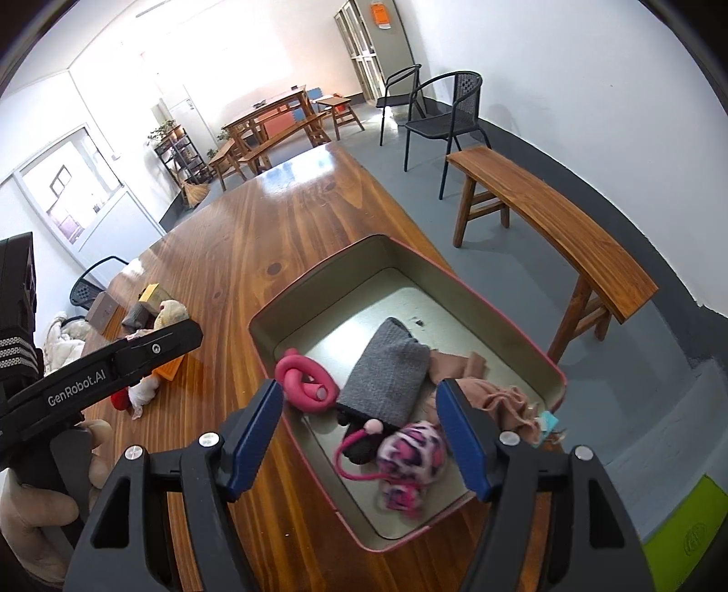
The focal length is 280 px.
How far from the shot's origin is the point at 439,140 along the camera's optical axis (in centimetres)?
206.4

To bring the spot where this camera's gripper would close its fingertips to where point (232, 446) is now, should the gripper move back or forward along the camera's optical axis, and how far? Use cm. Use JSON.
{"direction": "back", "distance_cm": 5.6}

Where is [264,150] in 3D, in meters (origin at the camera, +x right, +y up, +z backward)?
(-0.806, 1.372, -2.017)

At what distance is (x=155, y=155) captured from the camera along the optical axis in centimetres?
254.4

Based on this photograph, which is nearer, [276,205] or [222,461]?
[222,461]

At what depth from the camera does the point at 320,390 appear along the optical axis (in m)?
0.240

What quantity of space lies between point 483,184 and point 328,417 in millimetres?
1012

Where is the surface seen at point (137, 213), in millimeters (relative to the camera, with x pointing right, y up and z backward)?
(-2382, 1056, -2189)

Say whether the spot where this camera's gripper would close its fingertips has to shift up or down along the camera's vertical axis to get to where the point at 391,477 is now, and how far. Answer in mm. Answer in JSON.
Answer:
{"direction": "down", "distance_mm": 75}

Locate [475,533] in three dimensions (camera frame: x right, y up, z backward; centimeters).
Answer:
(9.2, -17.5, -15.5)

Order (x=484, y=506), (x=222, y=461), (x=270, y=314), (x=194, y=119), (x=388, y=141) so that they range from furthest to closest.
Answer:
(x=194, y=119) > (x=388, y=141) > (x=270, y=314) > (x=484, y=506) > (x=222, y=461)

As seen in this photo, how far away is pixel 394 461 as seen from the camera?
160 mm

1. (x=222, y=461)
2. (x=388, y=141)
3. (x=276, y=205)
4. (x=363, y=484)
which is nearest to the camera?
(x=222, y=461)

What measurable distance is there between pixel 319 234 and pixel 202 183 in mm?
3840

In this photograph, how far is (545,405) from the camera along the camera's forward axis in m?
0.188

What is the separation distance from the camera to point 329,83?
318.8 cm

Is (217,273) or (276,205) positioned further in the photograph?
(276,205)

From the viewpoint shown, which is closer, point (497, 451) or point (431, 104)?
point (497, 451)

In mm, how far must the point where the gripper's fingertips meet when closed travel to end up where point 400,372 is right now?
81

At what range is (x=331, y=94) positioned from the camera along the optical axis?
10.660ft

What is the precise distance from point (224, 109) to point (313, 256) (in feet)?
14.357

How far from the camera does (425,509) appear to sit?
177 mm

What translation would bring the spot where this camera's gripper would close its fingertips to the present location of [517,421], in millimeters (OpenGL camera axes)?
(88, -25, -2)

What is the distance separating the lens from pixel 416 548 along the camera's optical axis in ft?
0.529

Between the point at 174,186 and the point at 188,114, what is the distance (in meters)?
1.171

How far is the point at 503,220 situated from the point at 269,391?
152.0cm

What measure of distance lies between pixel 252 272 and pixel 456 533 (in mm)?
431
